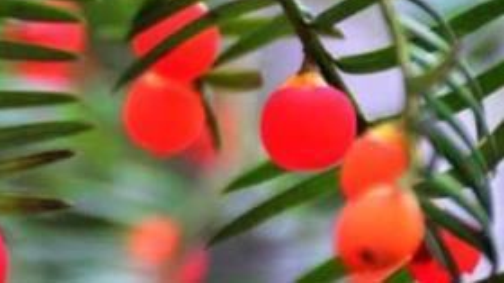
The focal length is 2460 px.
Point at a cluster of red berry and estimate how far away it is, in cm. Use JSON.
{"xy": [170, 87], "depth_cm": 31.9}
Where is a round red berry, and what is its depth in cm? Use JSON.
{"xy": [306, 123], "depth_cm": 25.3}
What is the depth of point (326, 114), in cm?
25.3
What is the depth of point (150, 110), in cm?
32.3
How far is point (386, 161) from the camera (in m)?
0.229
